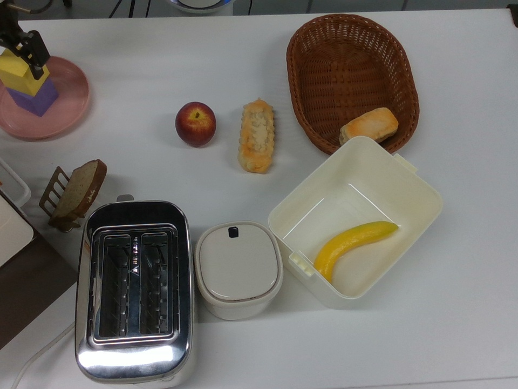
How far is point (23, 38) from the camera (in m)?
0.796
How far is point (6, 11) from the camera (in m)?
0.753
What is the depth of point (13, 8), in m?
0.768
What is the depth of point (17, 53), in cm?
81.5
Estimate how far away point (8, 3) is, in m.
0.751
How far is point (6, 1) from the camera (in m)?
0.748
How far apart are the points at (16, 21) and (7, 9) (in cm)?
3.3
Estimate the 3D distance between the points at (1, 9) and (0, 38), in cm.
6.5
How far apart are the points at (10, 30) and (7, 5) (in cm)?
4.1
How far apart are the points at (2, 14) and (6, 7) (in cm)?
1.3
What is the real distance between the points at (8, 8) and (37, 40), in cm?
6.5
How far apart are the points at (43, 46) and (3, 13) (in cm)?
8.3
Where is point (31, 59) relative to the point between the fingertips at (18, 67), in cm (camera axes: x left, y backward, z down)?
-4.8, 5.6, 0.1
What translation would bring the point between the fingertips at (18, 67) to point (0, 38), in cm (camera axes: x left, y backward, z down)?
-1.3, 9.1, -2.3
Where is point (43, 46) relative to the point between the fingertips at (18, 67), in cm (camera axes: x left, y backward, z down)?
-7.5, 6.9, -1.8
